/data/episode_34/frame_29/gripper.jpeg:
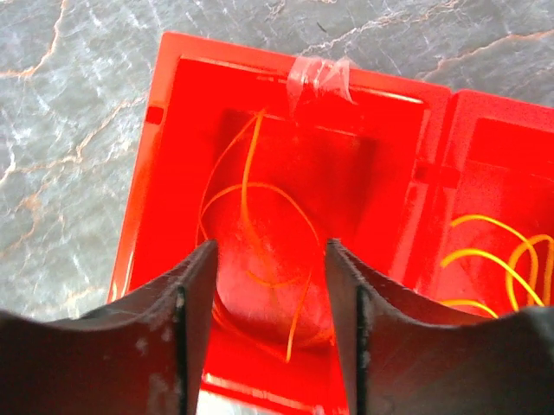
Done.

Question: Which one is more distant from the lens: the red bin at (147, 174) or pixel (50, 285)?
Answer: pixel (50, 285)

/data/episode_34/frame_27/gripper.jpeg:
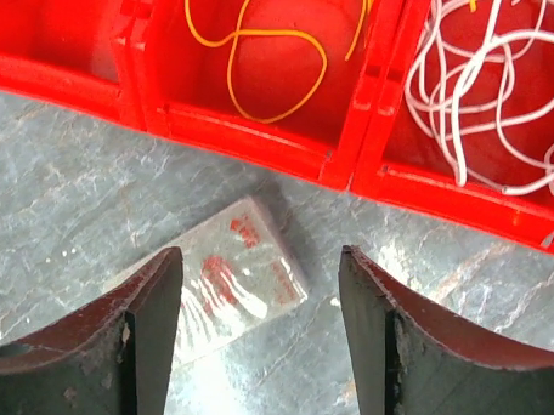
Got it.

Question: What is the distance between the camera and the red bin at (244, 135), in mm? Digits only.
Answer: 254

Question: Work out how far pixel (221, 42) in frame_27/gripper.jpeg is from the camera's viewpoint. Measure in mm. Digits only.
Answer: 275

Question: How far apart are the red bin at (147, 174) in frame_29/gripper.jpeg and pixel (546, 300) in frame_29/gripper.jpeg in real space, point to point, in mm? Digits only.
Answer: 232

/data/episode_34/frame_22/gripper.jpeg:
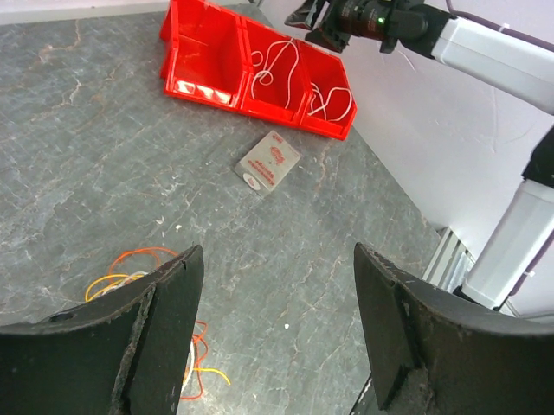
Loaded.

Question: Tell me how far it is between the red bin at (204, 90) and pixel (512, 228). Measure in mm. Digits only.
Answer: 478

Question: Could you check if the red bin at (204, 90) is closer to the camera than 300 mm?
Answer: nope

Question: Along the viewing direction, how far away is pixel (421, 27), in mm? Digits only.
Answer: 446

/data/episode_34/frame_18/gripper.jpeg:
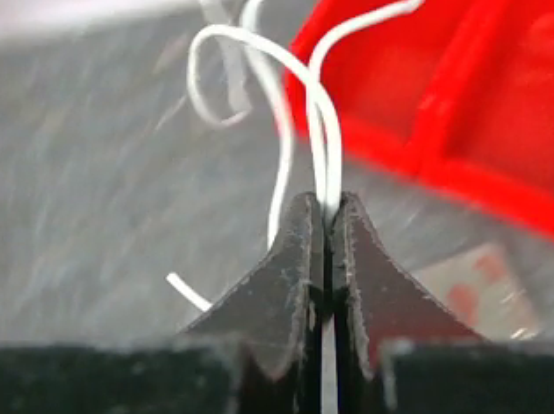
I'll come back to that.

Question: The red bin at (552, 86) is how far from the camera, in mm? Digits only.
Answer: 525

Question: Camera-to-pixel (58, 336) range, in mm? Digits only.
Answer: 552

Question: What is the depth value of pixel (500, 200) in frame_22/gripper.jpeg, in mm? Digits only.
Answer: 718

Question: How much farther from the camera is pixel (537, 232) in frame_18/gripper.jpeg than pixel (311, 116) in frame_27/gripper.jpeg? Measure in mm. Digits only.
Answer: 202

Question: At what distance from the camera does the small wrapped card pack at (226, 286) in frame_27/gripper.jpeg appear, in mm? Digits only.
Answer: 275

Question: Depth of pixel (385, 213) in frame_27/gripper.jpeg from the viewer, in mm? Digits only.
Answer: 288

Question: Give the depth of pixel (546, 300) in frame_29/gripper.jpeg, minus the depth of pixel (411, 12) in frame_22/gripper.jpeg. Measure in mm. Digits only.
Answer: -252

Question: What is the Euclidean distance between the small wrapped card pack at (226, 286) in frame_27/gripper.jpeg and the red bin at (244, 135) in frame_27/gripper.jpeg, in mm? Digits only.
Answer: 87

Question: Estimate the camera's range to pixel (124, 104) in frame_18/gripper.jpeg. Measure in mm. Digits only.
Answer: 624

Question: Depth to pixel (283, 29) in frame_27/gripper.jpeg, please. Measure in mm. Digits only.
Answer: 289

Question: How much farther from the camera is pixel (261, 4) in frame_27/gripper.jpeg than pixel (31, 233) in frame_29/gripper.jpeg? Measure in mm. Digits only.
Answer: 62

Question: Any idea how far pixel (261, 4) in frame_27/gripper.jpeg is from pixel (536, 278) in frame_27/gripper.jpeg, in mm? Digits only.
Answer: 232

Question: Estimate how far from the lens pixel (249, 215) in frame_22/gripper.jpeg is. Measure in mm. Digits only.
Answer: 521

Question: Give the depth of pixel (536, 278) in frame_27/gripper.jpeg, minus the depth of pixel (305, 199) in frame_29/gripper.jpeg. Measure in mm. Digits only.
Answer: 66

